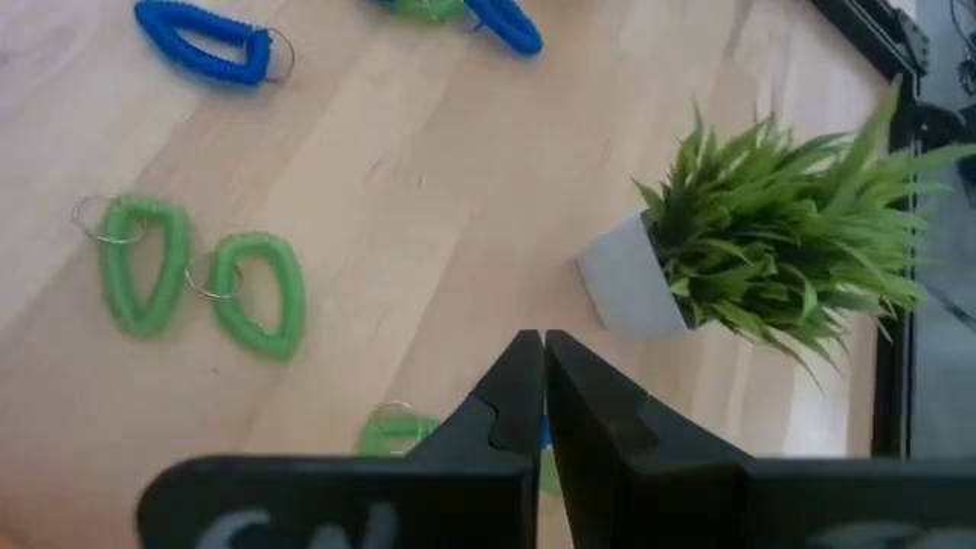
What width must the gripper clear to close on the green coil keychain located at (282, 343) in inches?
It's about 1.6 in across.
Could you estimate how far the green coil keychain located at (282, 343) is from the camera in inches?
Looks like 8.7 in.
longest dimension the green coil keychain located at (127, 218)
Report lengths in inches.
Approximately 2.1 in.
